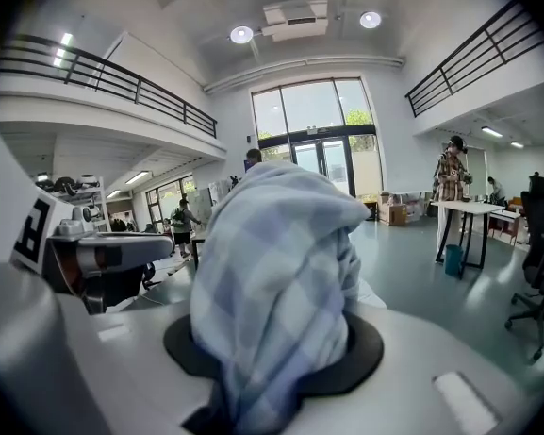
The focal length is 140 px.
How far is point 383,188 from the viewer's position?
3.273m

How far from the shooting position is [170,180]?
188.58 inches

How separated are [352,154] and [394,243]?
8.651 ft

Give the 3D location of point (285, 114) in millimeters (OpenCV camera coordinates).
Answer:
(362, -2946, 3568)

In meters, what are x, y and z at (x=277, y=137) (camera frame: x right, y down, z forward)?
(0.151, -2.260, 3.713)

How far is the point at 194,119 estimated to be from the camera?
2983 millimetres

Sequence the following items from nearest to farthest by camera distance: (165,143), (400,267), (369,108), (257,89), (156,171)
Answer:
(400,267) → (165,143) → (369,108) → (257,89) → (156,171)

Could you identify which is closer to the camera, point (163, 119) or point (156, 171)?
point (163, 119)

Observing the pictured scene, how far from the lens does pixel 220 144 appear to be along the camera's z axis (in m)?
3.578

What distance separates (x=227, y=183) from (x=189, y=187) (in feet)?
6.159

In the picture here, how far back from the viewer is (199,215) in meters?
4.041

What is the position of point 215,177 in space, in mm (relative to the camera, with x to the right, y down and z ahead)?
(-1719, -1208, 4099)

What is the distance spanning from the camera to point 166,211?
17.132 ft

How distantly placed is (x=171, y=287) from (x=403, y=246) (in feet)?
11.647

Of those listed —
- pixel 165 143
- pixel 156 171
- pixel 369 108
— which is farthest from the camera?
pixel 156 171

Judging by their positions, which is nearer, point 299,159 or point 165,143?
point 165,143

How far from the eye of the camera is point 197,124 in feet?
10.314

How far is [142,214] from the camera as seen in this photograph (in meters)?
5.192

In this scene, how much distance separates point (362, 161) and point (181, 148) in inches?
171.54

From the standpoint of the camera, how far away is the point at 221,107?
3.637 m

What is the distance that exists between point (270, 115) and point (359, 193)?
3.384m

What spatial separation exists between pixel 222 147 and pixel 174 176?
7.866 ft
